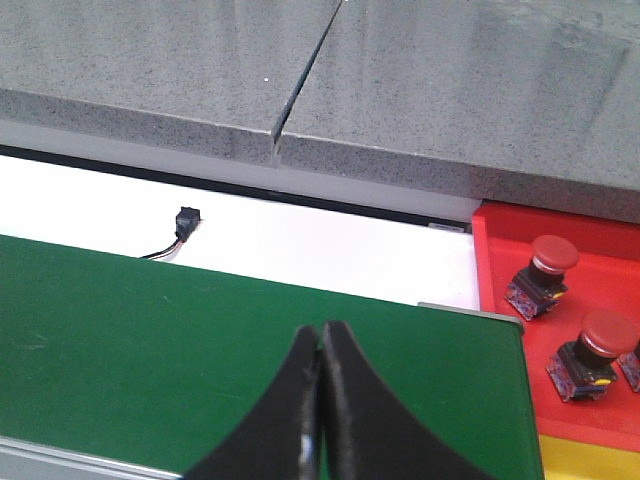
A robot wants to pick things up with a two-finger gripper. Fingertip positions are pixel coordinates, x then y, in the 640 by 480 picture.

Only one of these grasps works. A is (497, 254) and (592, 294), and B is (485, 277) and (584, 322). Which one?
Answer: A

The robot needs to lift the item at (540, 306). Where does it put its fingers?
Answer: [[510, 258], [578, 290]]

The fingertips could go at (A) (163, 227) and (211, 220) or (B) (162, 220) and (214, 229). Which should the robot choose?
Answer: B

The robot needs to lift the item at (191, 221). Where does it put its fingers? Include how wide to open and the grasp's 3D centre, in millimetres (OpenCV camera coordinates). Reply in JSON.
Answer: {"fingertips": [[167, 223], [206, 230]], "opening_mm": 42, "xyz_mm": [-135, -2, 511]}

